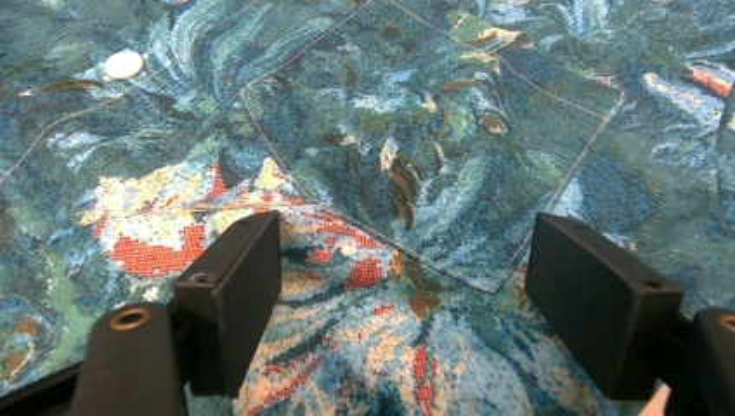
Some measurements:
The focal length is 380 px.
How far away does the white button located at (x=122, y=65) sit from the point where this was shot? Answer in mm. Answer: Looks like 136 millimetres.
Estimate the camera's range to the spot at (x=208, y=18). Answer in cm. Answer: I'd say 14.6 centimetres.
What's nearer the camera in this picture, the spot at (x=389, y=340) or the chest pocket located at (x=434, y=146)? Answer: The spot at (x=389, y=340) is closer to the camera.
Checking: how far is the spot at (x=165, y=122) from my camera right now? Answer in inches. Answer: 4.9 inches, roughly.
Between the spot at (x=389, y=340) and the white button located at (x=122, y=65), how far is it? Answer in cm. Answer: The distance is about 13.4 centimetres.
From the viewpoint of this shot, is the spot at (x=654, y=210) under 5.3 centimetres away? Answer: Nope.
